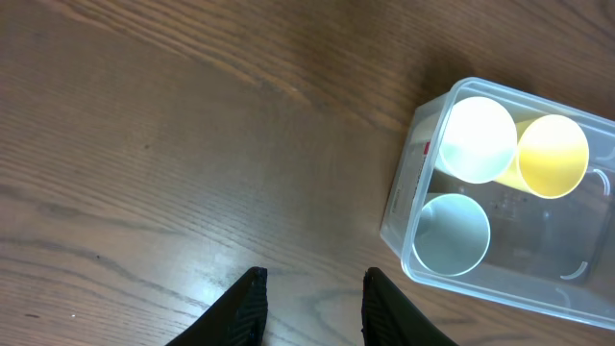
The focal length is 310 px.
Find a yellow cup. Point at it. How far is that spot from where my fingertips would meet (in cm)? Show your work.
Where the fingertips would meet: pixel (306, 284), depth ~ 9.5 cm
Yellow cup: pixel (545, 172), depth ~ 29.4 cm
Forward = object depth - fingertip depth = 29.4 - 9.5 = 19.9 cm
Right of the fingertips ~ 22.5 cm
Down from the fingertips ~ -3.5 cm
Straight-line distance = sqrt(forward**2 + right**2 + down**2) = sqrt(19.9**2 + 22.5**2 + (-3.5)**2) = 30.2 cm
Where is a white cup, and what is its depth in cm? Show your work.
Location: (454, 230)
Edge pixels: (443, 275), (463, 195)
Apparent size = sqrt((463 - 443)**2 + (275 - 195)**2) = 82 px
Actual size ~ 7.8 cm
Distance = focal length * actual size / apparent size = 310 * 7.8 / 82 = 29.5 cm
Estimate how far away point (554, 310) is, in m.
0.295
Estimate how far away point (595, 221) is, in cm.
39.9
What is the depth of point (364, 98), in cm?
35.6
